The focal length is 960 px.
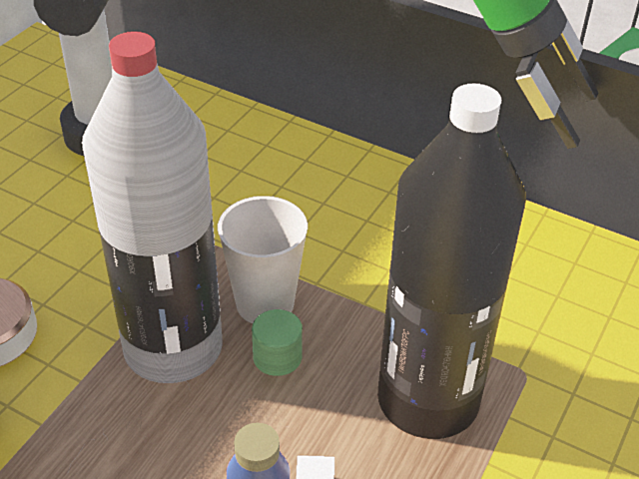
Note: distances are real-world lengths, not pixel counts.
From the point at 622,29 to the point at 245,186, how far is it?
203.1 cm

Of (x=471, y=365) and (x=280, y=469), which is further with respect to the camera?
(x=471, y=365)

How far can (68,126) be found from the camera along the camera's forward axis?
1.025 m

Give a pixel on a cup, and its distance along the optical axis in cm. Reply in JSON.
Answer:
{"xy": [263, 236], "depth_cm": 87.4}

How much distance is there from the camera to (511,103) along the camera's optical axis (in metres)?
1.063

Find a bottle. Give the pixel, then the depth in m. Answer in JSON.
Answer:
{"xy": [449, 270], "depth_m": 0.652}

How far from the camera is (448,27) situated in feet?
3.425

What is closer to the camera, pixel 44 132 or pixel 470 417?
pixel 470 417

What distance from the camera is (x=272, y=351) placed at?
0.809m

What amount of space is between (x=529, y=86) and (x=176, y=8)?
533 mm

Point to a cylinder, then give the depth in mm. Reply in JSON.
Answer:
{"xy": [277, 342], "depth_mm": 807}

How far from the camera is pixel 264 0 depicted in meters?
1.154

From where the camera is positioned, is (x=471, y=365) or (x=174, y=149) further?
(x=471, y=365)

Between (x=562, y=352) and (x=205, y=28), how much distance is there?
64.2cm

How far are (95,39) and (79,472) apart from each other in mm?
434

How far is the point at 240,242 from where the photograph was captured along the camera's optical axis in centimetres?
86.7

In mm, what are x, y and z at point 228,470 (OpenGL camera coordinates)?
(-63, -159, -662)

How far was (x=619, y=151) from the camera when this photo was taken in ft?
3.378

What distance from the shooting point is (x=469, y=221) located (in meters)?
0.625

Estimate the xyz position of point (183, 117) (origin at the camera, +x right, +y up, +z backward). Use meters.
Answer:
(-0.096, 0.086, -0.674)
